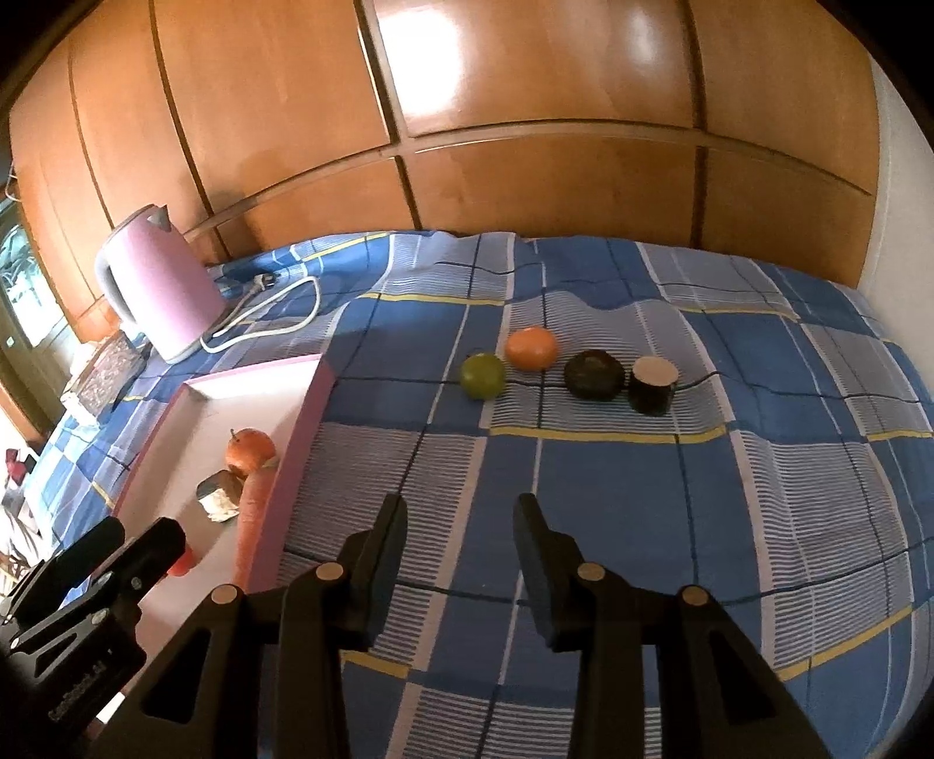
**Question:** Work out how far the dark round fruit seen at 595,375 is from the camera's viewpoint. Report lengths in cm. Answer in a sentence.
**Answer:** Measured from the camera, the dark round fruit seen at 595,375 is 22.6 centimetres away.

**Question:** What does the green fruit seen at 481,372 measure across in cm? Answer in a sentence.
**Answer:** The breadth of the green fruit seen at 481,372 is about 3.1 centimetres.

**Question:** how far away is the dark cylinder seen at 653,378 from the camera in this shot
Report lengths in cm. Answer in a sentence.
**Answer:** The image puts the dark cylinder seen at 653,378 at a depth of 20.6 centimetres.

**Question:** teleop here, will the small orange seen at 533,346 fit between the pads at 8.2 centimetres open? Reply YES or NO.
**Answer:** YES

